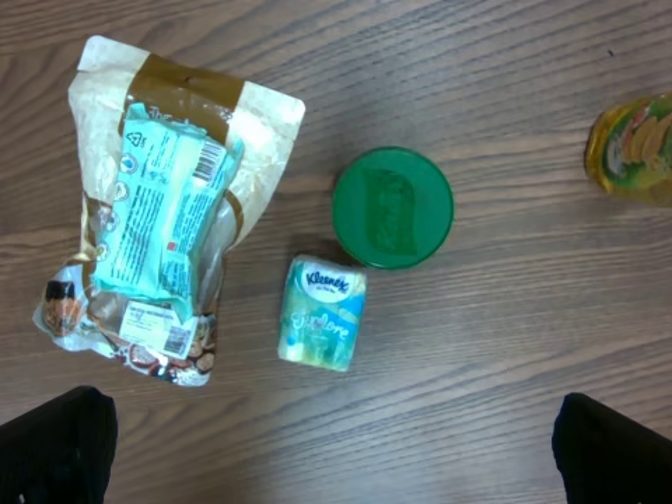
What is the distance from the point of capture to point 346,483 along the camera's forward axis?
0.378 m

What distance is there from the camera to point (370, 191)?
0.789ft

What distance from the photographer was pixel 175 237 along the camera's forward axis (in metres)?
0.290

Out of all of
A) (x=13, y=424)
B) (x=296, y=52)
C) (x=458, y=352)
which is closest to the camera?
(x=13, y=424)

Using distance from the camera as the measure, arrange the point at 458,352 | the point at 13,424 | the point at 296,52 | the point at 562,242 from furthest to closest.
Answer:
the point at 458,352 → the point at 562,242 → the point at 296,52 → the point at 13,424

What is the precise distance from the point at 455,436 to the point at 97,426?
32.7cm

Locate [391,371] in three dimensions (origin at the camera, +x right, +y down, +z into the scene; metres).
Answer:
(0.043, 0.093, 0.354)

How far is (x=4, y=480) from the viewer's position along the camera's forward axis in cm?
6.7

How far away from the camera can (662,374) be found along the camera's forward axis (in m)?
0.345

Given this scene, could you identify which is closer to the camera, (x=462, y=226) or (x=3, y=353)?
(x=462, y=226)

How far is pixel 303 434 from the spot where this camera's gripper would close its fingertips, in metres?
0.298

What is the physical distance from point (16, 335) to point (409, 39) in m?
0.376

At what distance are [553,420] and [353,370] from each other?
0.532ft

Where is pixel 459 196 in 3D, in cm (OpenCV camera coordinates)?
(8.7, -3.9, 32.2)

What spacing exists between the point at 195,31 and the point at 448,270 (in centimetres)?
24.2

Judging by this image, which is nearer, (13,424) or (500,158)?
(13,424)

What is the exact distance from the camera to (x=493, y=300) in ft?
1.108

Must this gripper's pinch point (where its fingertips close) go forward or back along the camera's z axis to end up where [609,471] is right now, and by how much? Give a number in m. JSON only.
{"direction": "back", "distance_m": 0.017}

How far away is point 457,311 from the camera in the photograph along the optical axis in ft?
1.117

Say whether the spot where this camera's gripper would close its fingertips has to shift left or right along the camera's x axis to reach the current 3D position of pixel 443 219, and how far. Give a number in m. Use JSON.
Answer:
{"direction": "right", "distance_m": 0.059}

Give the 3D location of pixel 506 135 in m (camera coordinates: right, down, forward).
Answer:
(0.116, -0.080, 0.311)

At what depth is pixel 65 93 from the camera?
317 mm

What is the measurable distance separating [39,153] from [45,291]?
0.348 ft

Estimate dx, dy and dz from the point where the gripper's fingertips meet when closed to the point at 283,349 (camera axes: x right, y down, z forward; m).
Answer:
(-0.035, 0.036, 0.230)

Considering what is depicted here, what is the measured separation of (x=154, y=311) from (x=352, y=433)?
0.183 m

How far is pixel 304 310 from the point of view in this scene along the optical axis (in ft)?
1.042

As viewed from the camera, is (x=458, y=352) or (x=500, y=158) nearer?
(x=500, y=158)
